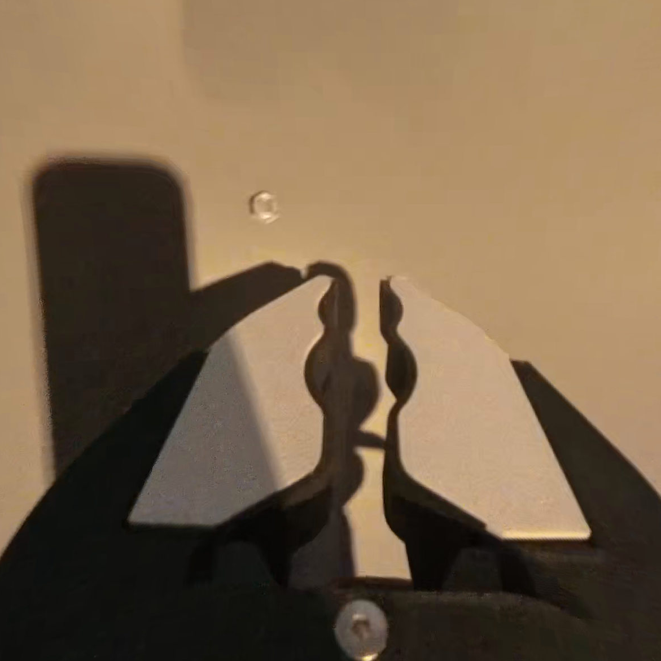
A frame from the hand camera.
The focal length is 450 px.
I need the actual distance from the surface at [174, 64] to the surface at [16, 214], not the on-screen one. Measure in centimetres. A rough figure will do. Around 8 centimetres
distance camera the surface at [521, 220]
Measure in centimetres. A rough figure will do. Around 20 centimetres
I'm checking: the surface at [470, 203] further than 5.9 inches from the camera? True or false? True
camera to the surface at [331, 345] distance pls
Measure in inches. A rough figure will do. Around 7 inches
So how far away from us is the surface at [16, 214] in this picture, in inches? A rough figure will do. Around 6 inches
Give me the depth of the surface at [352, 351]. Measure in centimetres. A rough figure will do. Around 19 centimetres
